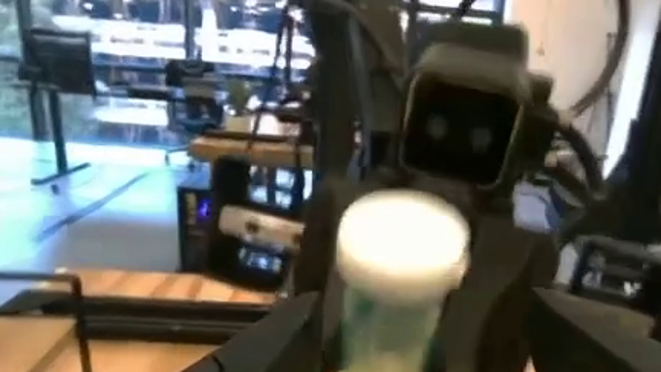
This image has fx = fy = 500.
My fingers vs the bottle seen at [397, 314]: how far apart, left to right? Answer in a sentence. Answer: Measured sideways from the fingers, the position of the bottle seen at [397, 314] is 0.6 centimetres to the left.
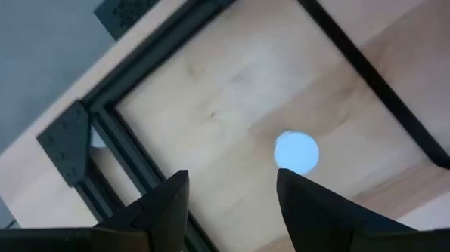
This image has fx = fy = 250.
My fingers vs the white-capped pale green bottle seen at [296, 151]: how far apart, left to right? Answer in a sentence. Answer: Measured sideways from the fingers, the position of the white-capped pale green bottle seen at [296, 151] is 4.3 centimetres to the right.
